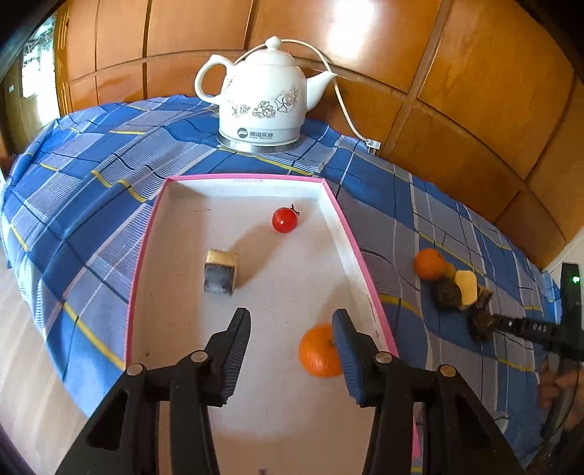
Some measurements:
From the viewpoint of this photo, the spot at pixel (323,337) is 5.4 inches away.
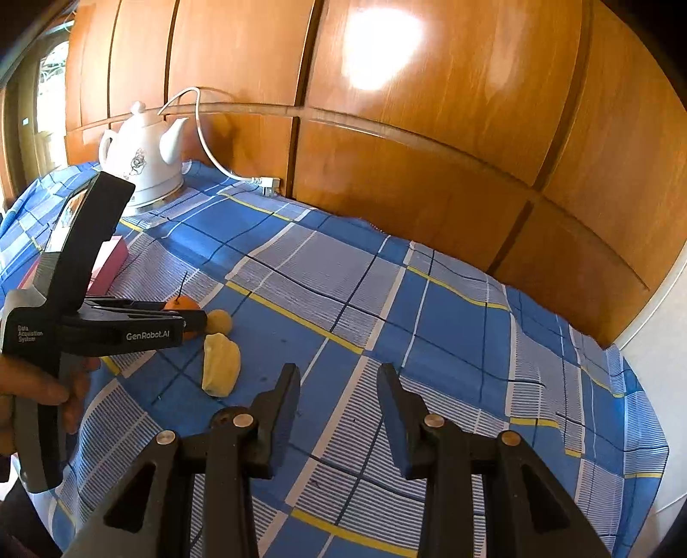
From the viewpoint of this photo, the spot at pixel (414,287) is 12.8 inches away.
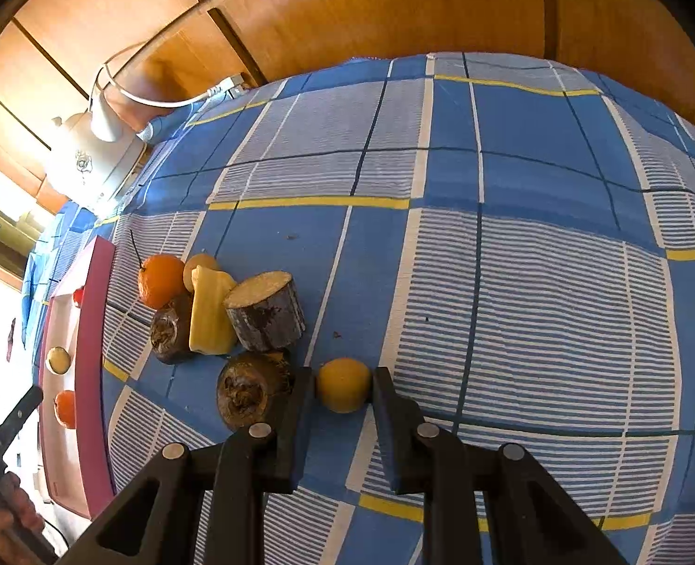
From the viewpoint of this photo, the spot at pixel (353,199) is 6.8 inches away.
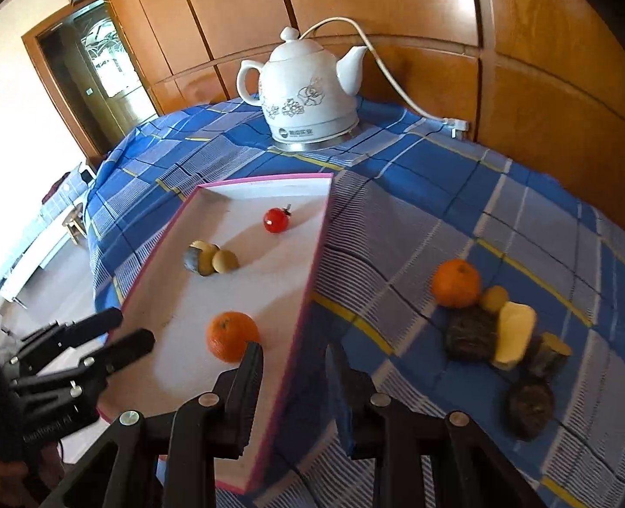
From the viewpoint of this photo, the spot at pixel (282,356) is 7.4 inches away.
